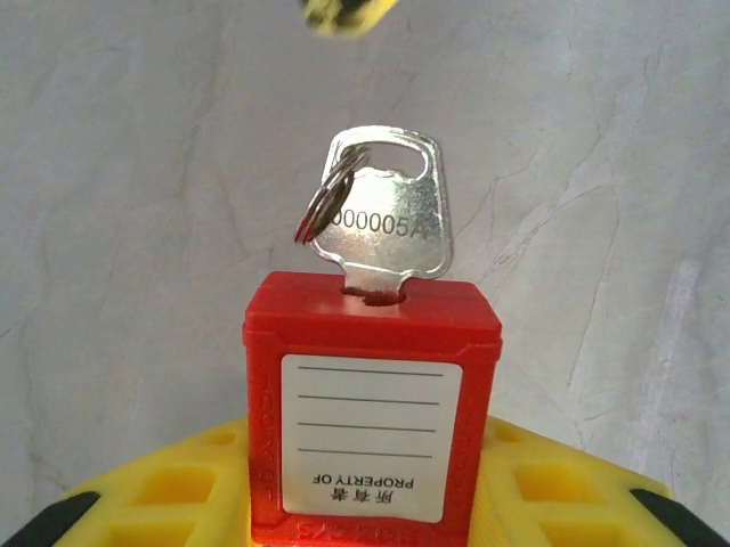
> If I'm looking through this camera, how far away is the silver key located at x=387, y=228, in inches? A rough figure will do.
Estimated at 3 inches.
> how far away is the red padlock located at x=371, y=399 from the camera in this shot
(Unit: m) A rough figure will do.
0.07 metres or so.
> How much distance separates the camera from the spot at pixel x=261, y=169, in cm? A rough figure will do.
Around 30 centimetres.
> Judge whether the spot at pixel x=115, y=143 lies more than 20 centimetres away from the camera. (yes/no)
Yes
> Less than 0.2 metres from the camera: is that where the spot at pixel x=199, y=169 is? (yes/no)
No
